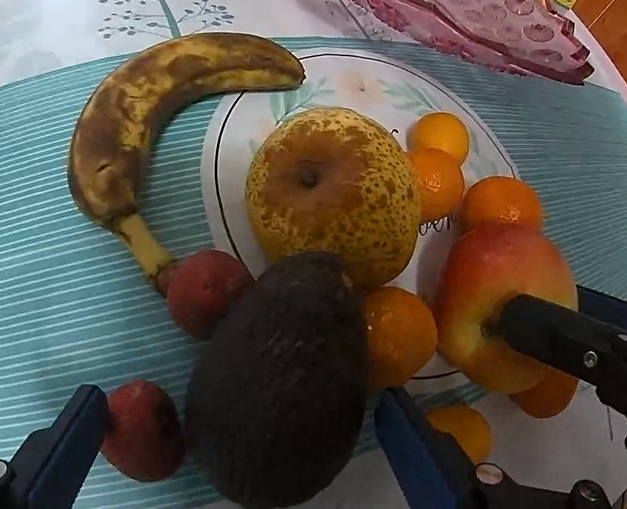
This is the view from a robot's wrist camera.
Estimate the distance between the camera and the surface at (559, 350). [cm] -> roughly 11cm
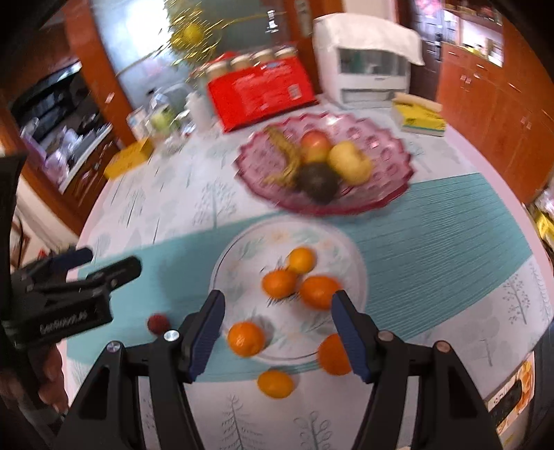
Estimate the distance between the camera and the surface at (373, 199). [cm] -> roughly 25cm
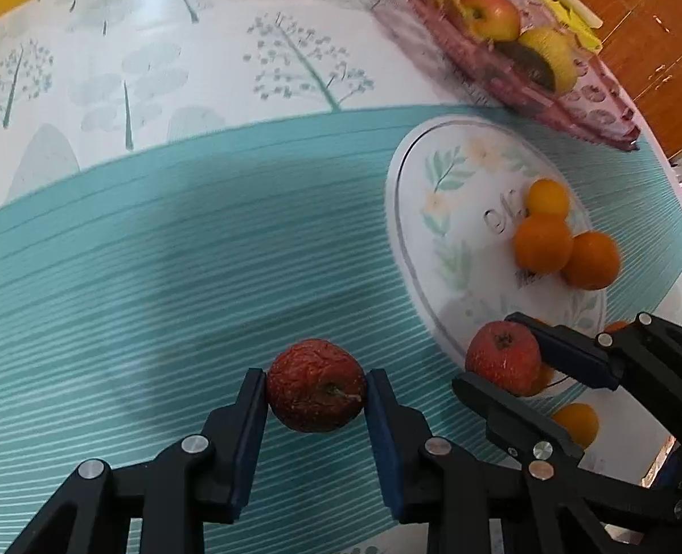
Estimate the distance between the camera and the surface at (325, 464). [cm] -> roughly 14cm
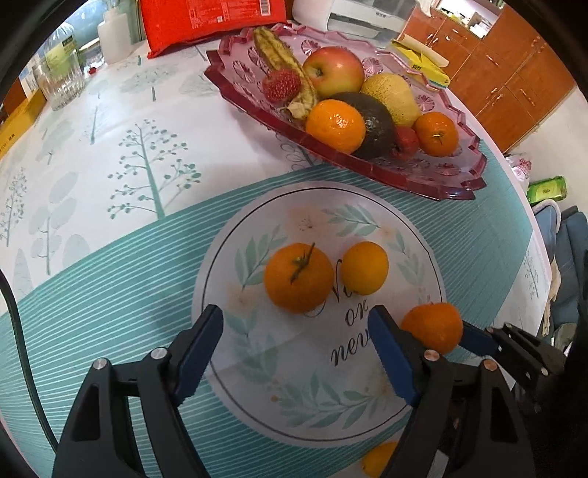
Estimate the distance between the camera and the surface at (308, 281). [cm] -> roughly 12cm
